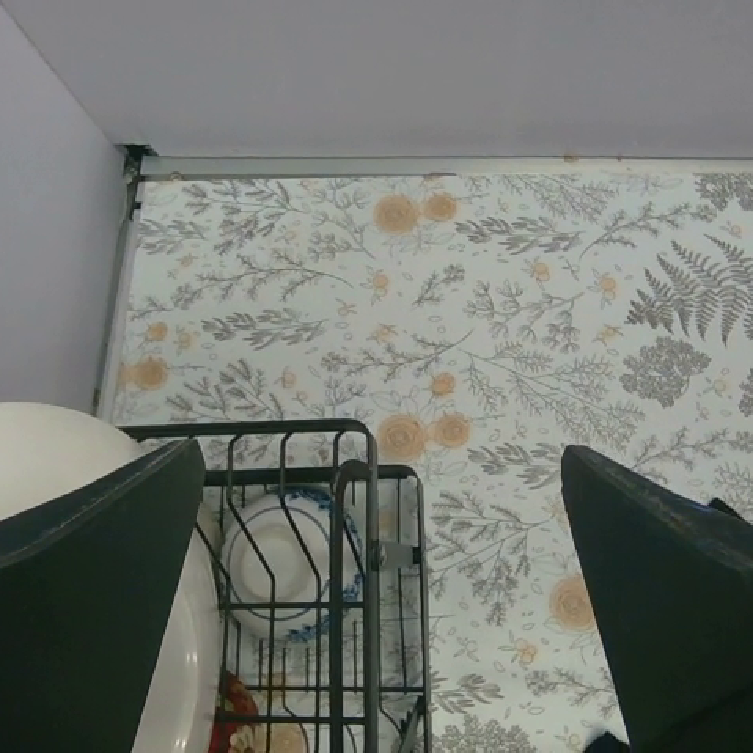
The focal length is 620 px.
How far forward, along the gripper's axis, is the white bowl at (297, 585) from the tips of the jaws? About 0.076 meters
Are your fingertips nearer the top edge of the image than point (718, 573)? Yes
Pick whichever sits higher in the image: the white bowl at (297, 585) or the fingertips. The fingertips
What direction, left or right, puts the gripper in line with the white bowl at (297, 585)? Left
